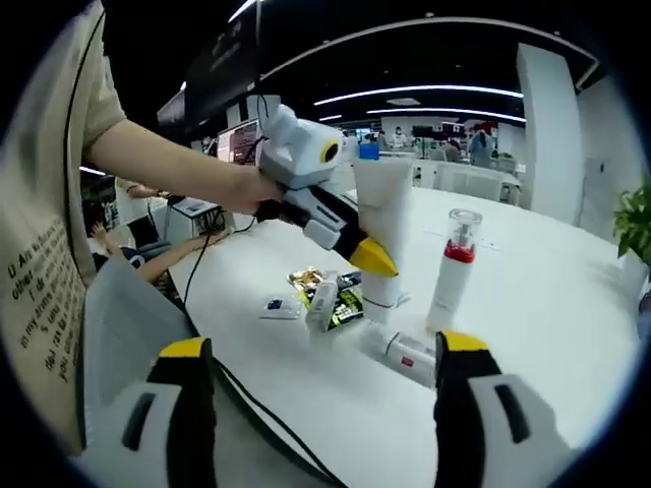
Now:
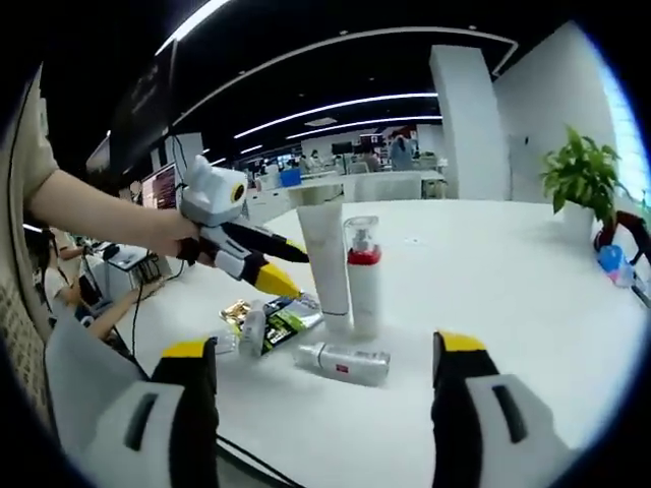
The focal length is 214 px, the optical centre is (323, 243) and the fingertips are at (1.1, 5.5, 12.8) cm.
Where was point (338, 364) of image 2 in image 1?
[405, 357]
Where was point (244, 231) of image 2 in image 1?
[332, 197]
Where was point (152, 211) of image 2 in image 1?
[227, 166]
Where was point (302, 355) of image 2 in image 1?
[371, 340]
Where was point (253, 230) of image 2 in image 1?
[337, 197]
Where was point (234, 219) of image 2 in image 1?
[322, 182]
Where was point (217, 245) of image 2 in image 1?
[307, 212]
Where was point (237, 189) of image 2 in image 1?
[329, 148]
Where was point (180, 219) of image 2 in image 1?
[259, 176]
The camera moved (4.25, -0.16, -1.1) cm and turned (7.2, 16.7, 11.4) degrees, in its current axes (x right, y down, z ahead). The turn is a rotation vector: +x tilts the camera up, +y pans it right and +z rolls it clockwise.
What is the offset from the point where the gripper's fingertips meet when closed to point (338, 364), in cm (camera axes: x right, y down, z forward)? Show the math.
Match in image 1: (405, 357)
Lens distortion: too large to triangulate
Depth ≈ 22.2 cm
Right of the camera ≈ 1.8 cm
Down from the camera ≈ 14.2 cm
Offset = (right, down, depth) - fingertips = (1.8, 14.2, 22.2) - (1.1, 5.5, 12.8) = (0.7, 8.7, 9.4) cm
Would the fingertips close on that exact spot? no
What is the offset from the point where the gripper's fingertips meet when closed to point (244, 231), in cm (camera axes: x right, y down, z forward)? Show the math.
Match in image 1: (332, 197)
Lens distortion: too large to triangulate
Depth ≈ 27.6 cm
Right of the camera ≈ -10.6 cm
Down from the camera ≈ -1.7 cm
Offset = (right, down, depth) - fingertips = (-10.6, -1.7, 27.6) - (1.1, 5.5, 12.8) = (-11.7, -7.2, 14.8) cm
Would the fingertips close on that exact spot? no
